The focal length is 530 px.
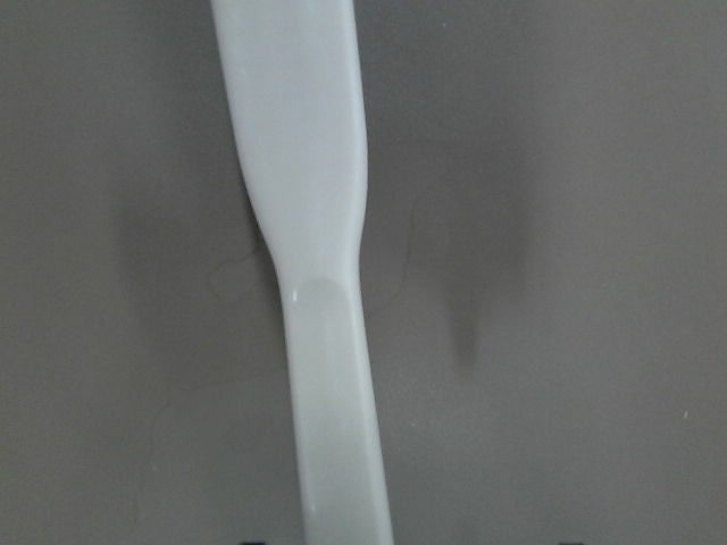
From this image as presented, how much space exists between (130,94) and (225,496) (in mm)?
166

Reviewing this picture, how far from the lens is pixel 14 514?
0.218 meters

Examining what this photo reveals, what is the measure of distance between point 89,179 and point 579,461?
234mm

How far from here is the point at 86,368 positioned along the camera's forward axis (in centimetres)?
21.0

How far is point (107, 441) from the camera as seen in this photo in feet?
0.707

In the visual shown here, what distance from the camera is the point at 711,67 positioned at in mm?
207

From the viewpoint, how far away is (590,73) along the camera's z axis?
0.672ft

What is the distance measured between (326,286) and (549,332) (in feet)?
0.327

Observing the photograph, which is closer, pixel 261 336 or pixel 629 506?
pixel 261 336

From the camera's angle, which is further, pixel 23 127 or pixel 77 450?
pixel 77 450

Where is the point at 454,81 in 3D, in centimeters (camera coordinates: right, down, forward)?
(3.5, -7.3, 20.2)

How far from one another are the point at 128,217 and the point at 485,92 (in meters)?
0.146

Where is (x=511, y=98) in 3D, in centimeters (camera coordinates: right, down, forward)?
(5.7, -6.7, 20.4)

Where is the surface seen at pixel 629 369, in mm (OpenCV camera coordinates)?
(113, 42, 225)

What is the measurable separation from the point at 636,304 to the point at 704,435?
0.230ft

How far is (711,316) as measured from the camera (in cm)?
22.3

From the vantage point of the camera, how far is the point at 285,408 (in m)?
0.219

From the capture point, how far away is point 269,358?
215mm

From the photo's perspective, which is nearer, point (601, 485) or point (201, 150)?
point (201, 150)

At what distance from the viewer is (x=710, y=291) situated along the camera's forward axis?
8.73 inches

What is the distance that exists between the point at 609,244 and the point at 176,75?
183mm
